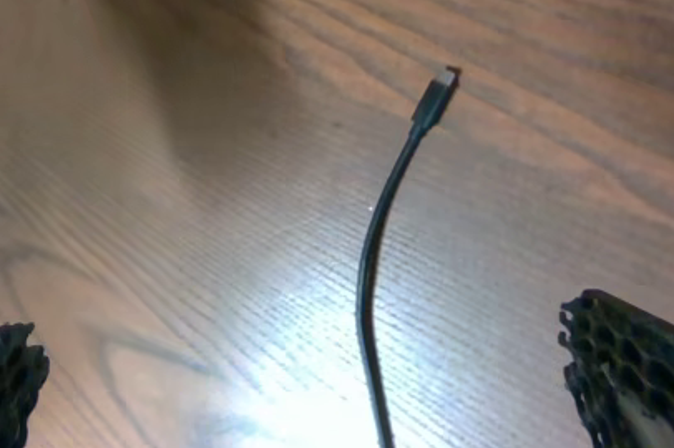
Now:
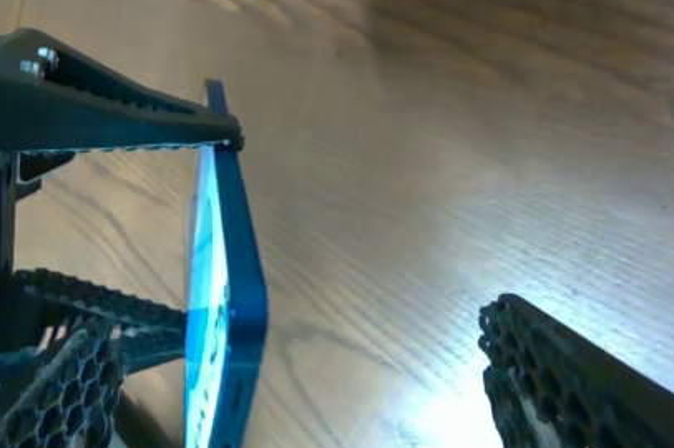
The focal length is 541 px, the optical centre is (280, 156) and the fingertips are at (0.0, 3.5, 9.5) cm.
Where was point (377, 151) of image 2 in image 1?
[89, 87]
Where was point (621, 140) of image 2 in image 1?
[252, 77]
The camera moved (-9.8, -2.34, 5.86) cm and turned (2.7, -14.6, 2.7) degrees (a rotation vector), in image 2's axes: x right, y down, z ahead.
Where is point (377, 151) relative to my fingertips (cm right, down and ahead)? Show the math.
In image 1: (89, 87)
Lens distortion: small
With the camera's turn undone = (89, 87) rotated by (-2.7, 14.6, -2.7) degrees = (232, 121)
Parallax in x = 232 - 377 = -145 px
Pixels from centre = 232 - 280 = -48 px
Depth = (focal length * move right - pixels from centre * move ahead) / parallax = (541 * (-9.8) - (-48) * 5.86) / (-145) = (-5301.8 - (-281.28)) / (-145) = -5020.52 / (-145) = 34.6 cm
Right of the camera = (x - centre x) * depth / focal length = (377 - 280) * 34.6 / 541 = 6.2 cm
Down from the camera = (y - centre y) * depth / focal length = (151 - 156) * 34.6 / 541 = -0.3 cm
Offset = (right, down, depth) - fingertips = (6.2, -0.3, 34.6) - (0.0, 3.5, 9.5) = (6.2, -3.8, 25.1) cm
Between the fingers? no
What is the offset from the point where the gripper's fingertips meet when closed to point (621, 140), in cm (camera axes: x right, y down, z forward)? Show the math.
In image 1: (252, 77)
Lens distortion: small
With the camera's turn undone = (252, 77) rotated by (-2.7, 14.6, -2.7) degrees = (388, 100)
Parallax in x = 388 - 621 = -233 px
Pixels from centre = 388 - 280 = 108 px
Depth = (focal length * move right - pixels from centre * move ahead) / parallax = (541 * (-9.8) - 108 * 5.86) / (-233) = (-5301.8 - 632.88) / (-233) = -5934.68 / (-233) = 25.5 cm
Right of the camera ≈ 16.3 cm
Down from the camera ≈ -0.8 cm
Offset = (right, down, depth) - fingertips = (16.3, -0.8, 25.5) - (0.0, 3.5, 9.5) = (16.3, -4.3, 16.0) cm
Between the fingers? no
